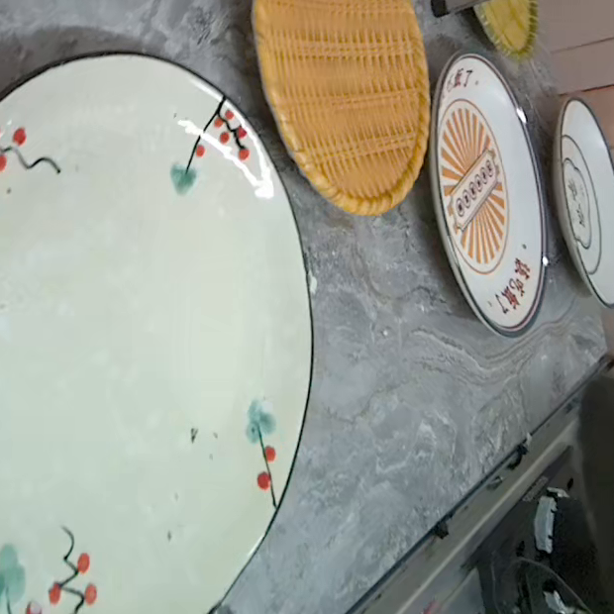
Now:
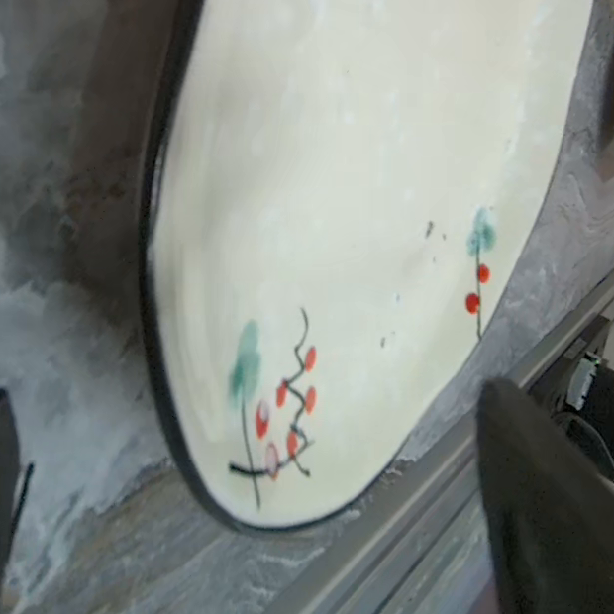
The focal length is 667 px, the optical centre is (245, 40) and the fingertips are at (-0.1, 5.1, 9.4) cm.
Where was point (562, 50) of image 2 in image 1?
[284, 261]
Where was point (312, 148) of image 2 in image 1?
[32, 415]
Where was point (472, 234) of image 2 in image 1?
[250, 424]
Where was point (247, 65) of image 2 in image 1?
out of view
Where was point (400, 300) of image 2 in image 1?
[180, 497]
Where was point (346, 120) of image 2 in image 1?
[59, 387]
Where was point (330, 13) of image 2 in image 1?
[15, 331]
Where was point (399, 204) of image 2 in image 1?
[147, 426]
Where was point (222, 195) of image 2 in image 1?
out of view
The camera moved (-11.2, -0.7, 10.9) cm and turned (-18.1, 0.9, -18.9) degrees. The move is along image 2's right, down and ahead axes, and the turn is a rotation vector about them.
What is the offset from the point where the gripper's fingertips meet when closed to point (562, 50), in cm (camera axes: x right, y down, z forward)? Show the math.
Match in image 1: (284, 261)
Lens distortion: small
Without the rotation = (284, 261) rotated by (18.1, -0.9, 18.9) degrees = (236, 45)
Disparity in x = 236 - 562 = -326 px
Pixels from centre = 236 - 245 = -9 px
Depth = (focal length * move right - pixels from centre * move ahead) / disparity = (667 * (-11.2) - (-9) * 10.9) / (-326) = (-7470.4 - (-98.1)) / (-326) = -7372.3 / (-326) = 22.6 cm
Right of the camera = (x - centre x) * depth / focal length = (562 - 245) * 22.6 / 667 = 10.7 cm
Down from the camera = (y - centre y) * depth / focal length = (50 - 40) * 22.6 / 667 = 0.3 cm
Offset = (right, down, depth) - fingertips = (10.7, 0.3, 22.6) - (-0.1, 5.1, 9.4) = (10.8, -4.8, 13.2) cm
Between the fingers? no
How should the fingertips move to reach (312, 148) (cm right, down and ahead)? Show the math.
Match in image 1: (32, 415)
Lens distortion: small
Without the rotation = (32, 415) rotated by (18.1, -0.9, 18.9) degrees = (-26, 98)
Disparity in x = -26 - 312 = -338 px
Pixels from centre = -26 - 245 = -271 px
Depth = (focal length * move right - pixels from centre * move ahead) / disparity = (667 * (-11.2) - (-271) * 10.9) / (-338) = (-7470.4 - (-2953.9)) / (-338) = -4516.5 / (-338) = 13.4 cm
Right of the camera ≈ 1.4 cm
Down from the camera ≈ 2.0 cm
Offset = (right, down, depth) - fingertips = (1.4, 2.0, 13.4) - (-0.1, 5.1, 9.4) = (1.5, -3.1, 4.0) cm
Between the fingers? no
